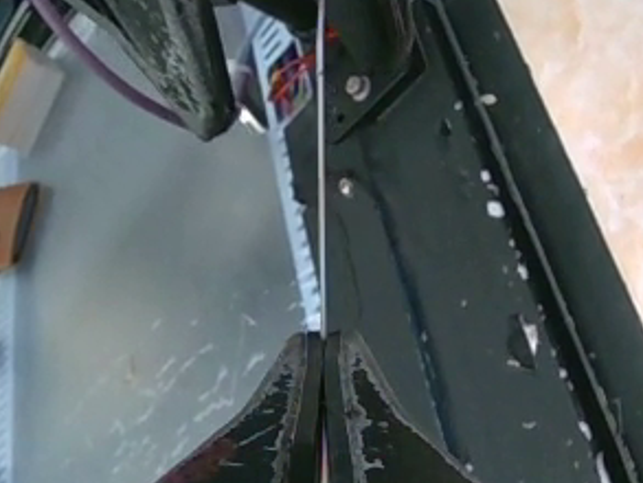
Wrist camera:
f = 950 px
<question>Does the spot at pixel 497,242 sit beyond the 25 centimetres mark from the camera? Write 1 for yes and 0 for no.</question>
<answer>1</answer>
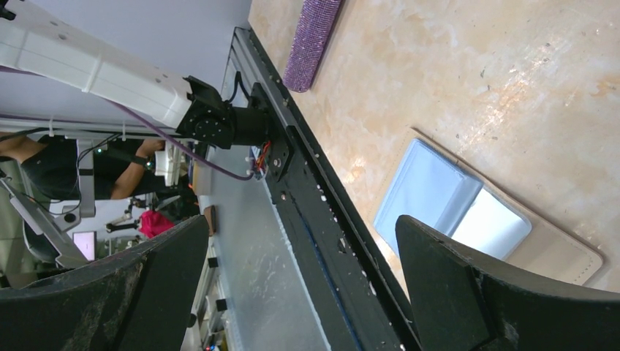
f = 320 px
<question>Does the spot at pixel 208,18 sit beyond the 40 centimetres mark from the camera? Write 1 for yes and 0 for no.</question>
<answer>1</answer>
